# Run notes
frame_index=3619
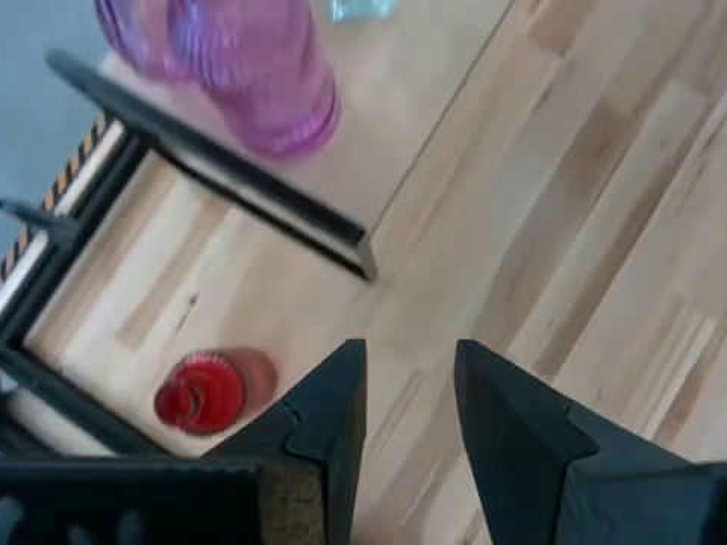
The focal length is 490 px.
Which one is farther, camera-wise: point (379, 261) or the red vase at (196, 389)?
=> Point (379, 261)
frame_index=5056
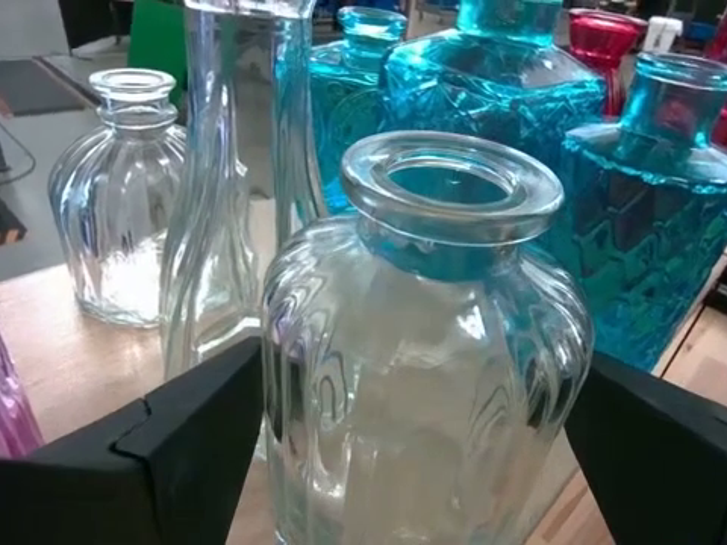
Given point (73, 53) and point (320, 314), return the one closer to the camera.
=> Point (320, 314)
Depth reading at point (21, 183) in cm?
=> 231.5 centimetres
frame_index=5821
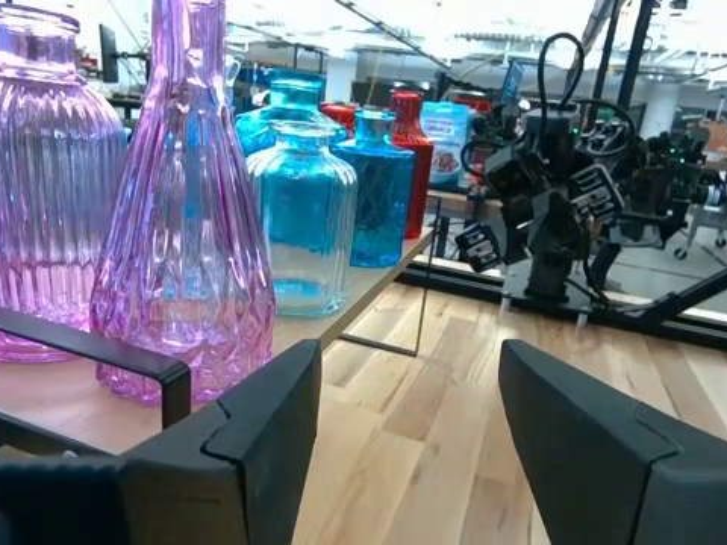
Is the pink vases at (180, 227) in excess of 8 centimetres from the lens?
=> Yes
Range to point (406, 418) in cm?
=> 43.2 centimetres
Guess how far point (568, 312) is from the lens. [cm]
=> 69.3 centimetres
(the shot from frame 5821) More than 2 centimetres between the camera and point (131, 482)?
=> Yes
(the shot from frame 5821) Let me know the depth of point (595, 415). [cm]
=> 7.0 centimetres
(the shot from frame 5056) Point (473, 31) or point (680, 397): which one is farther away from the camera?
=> Point (473, 31)
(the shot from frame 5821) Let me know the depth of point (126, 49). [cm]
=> 409.5 centimetres
